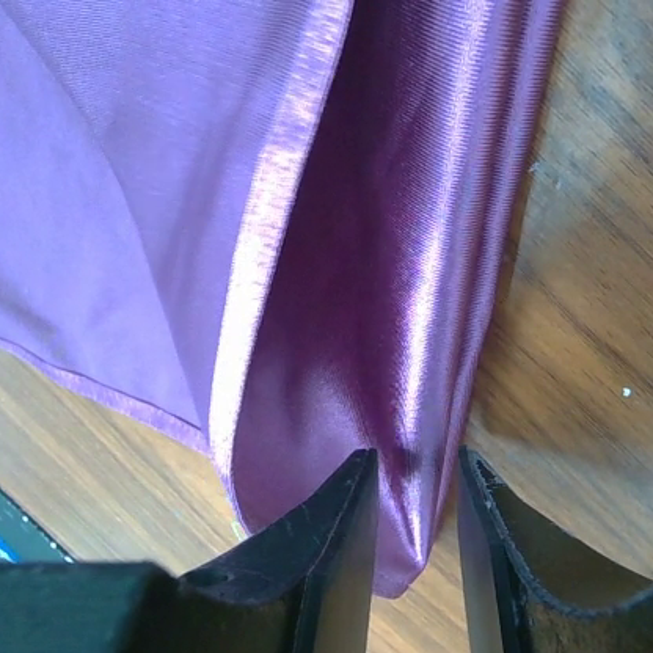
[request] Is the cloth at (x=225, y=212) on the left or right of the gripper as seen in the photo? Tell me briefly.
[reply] Going by the photo, left.
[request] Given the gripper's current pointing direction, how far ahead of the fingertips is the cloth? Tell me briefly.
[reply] Estimated 5.1 cm.
